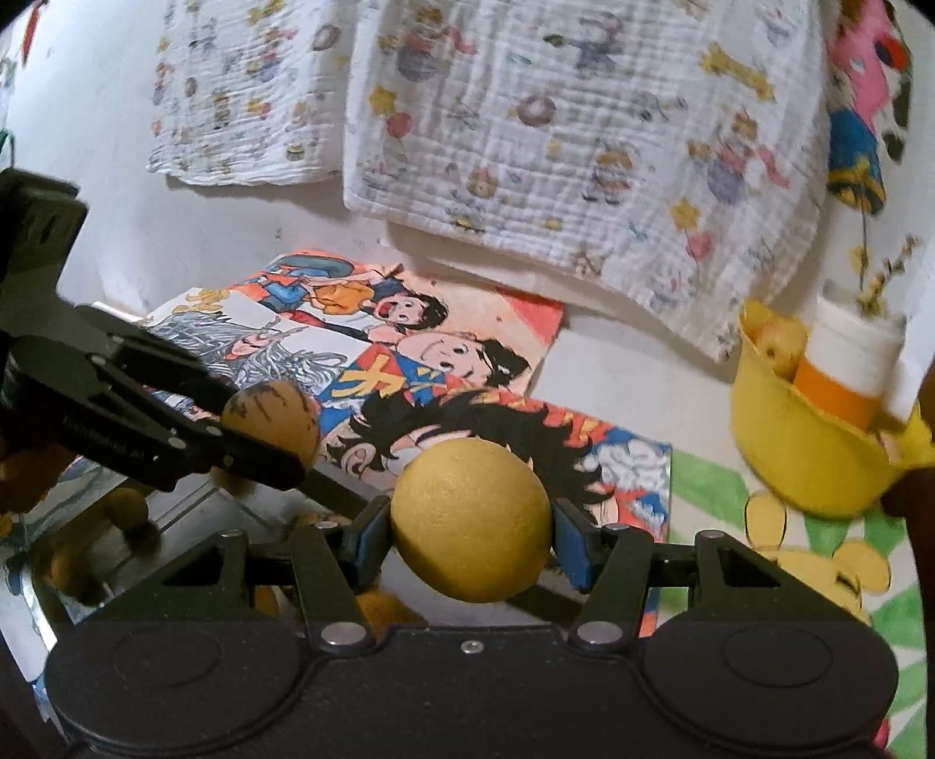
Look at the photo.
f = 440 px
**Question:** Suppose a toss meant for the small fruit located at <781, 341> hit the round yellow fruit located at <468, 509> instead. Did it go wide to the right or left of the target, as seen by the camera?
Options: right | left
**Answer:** left

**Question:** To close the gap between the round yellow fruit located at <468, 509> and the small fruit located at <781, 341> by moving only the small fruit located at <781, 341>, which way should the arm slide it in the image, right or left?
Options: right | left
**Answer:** left

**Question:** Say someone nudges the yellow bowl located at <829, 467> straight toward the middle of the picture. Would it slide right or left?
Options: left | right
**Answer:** left

